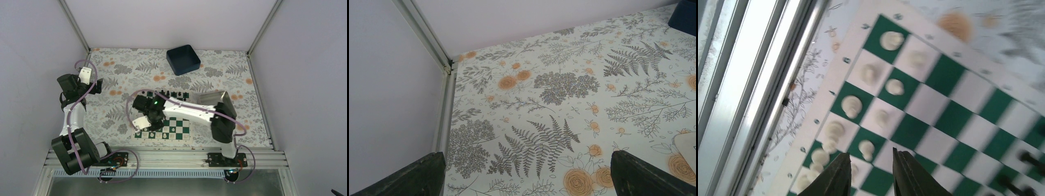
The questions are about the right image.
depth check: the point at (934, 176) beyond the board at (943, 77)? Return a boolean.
True
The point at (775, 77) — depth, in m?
About 0.174 metres.
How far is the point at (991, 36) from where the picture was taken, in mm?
About 182 millimetres.
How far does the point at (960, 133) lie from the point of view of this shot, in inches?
About 8.1 inches.
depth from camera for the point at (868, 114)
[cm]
About 19.2 centimetres.
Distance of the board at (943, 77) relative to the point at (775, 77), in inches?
About 6.8 inches.
